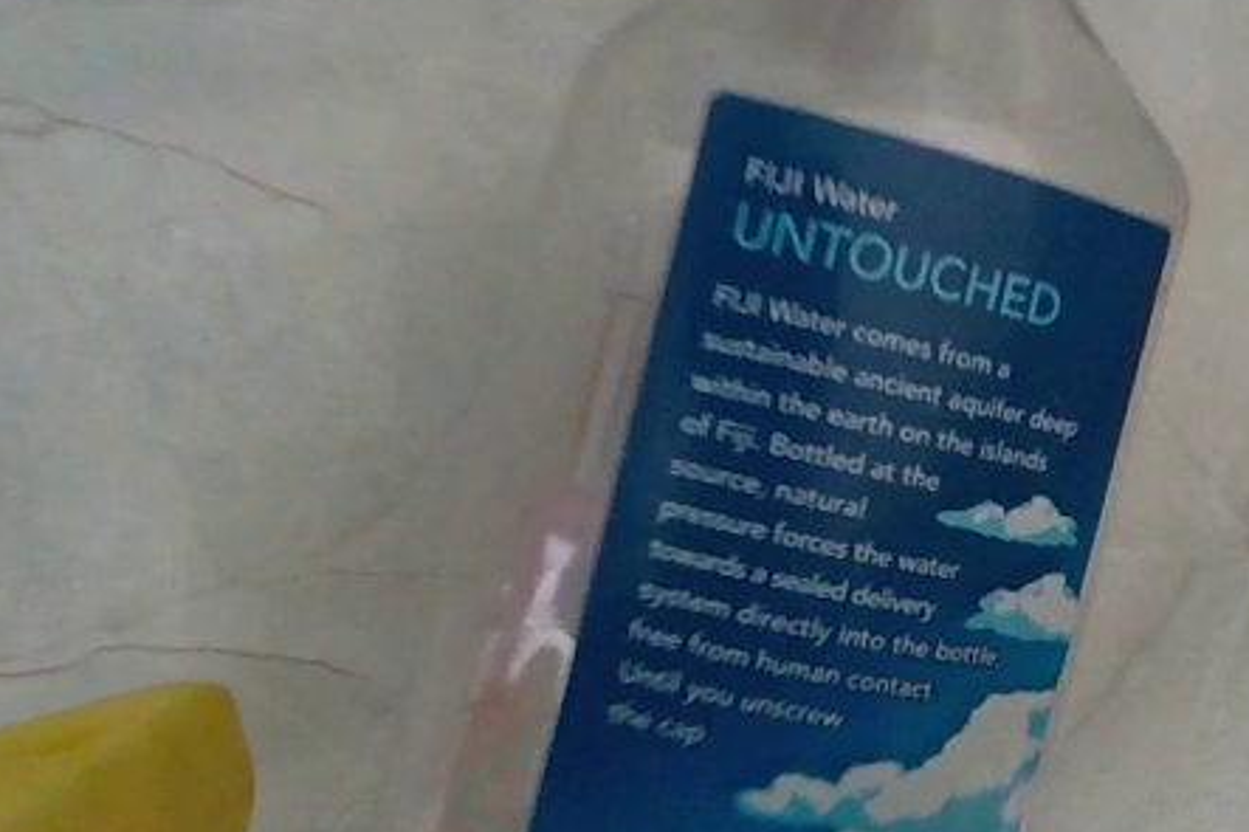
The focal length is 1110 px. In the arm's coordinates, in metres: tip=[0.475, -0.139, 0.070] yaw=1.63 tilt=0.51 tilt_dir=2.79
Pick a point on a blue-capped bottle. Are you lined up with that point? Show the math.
Blue-capped bottle: at (861, 204)
Spot straight below the gripper: (777, 741)
Offset right in the image ≈ 0.004 m
Offset up in the image ≈ 0.044 m
Image right, in the arm's axes = (cos(yaw), sin(yaw)) = (cos(1.63), sin(1.63)) = (-0.059, 0.998)
Image up, in the arm's axes = (-sin(yaw), cos(yaw)) = (-0.998, -0.059)
Move = offset right * image right + offset up * image up = 0.004 * (-0.059, 0.998) + 0.044 * (-0.998, -0.059) = (-0.044, 0.001) m
Goal = tip + move = (0.475, -0.139) + (-0.044, 0.001) = (0.431, -0.138) m
Distance to move = sqrt((-0.044)^2 + 0.001^2) = 0.044 m
Lined up (within 0.02 m)? 0.044 >= 0.02, so no
